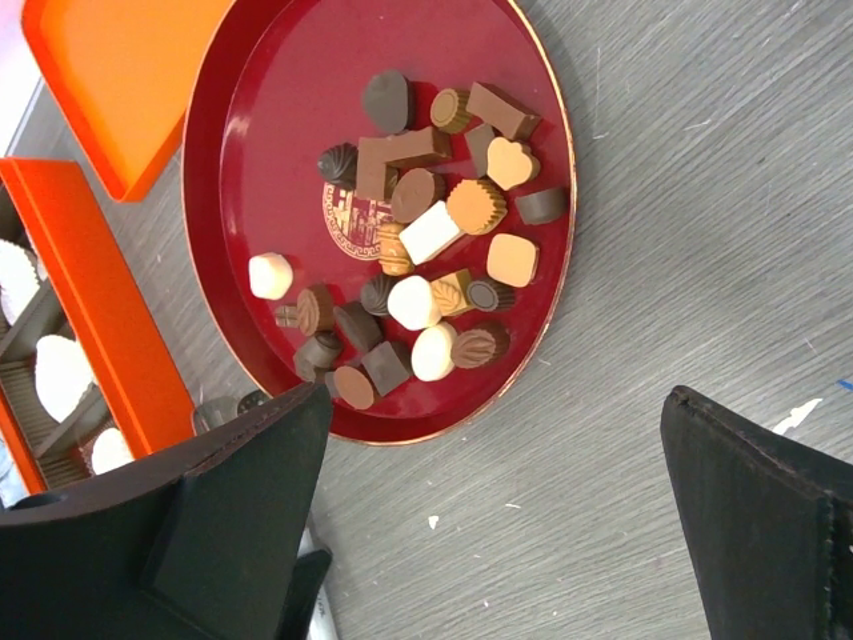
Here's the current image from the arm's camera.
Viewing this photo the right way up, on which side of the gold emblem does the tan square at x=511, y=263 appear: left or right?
right
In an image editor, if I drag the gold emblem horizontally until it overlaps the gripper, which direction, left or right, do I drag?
right
